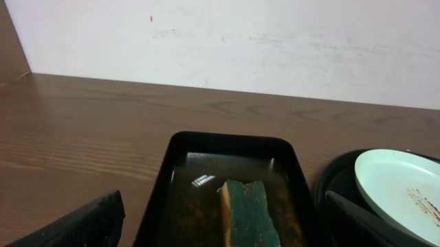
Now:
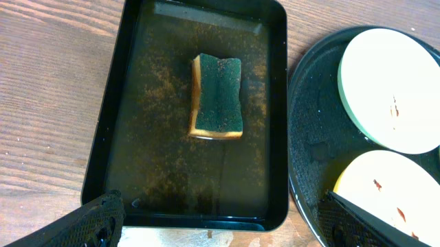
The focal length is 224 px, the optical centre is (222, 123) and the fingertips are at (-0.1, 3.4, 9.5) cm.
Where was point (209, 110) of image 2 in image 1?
[241, 228]
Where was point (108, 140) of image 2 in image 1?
out of view
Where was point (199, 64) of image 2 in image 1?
[227, 188]
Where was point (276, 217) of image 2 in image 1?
out of view
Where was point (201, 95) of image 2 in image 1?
[232, 215]
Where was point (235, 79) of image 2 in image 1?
[261, 197]
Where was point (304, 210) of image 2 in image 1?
out of view
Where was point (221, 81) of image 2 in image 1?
[249, 201]
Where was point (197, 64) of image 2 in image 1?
[225, 188]
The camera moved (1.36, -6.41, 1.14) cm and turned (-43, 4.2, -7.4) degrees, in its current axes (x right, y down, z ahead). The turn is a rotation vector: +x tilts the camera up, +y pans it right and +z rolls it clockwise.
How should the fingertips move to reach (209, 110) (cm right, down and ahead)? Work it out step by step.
In image 1: (241, 228)
Lens distortion: small
Without the rotation = (241, 228) rotated by (43, -4.2, 7.4) degrees = (221, 51)
Shift in y = 51 - 110 = -59 px
Pixels from centre = 51 - 123 = -72 px
Depth = (focal length * move down - pixels from centre * move ahead) / shift = (224 * (-6.41) - (-72) * 1.14) / (-59) = (-1435.84 - (-82.08)) / (-59) = -1353.76 / (-59) = 22.9 cm
Right of the camera = (x - centre x) * depth / focal length = (209 - 222) * 22.9 / 224 = -1.3 cm
Down from the camera = (y - centre y) * depth / focal length = (110 - 123) * 22.9 / 224 = -1.3 cm
From the fingertips = (right, down, depth) - fingertips = (-1.3, -1.3, 22.9) - (-0.1, 3.4, 9.5) = (-1.2, -4.7, 13.4) cm
Would the fingertips close on that exact spot? no
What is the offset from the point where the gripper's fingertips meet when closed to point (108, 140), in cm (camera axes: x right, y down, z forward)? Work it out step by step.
In image 1: out of view, so can't triangulate
Depth by eye: about 22.2 cm
Right of the camera = (x - centre x) * depth / focal length = (108 - 222) * 22.2 / 224 = -11.3 cm
Down from the camera = (y - centre y) * depth / focal length = (140 - 123) * 22.2 / 224 = 1.7 cm
From the fingertips = (right, down, depth) - fingertips = (-11.3, 1.7, 22.2) - (-0.1, 3.4, 9.5) = (-11.2, -1.7, 12.7) cm
Would the fingertips close on that exact spot? no
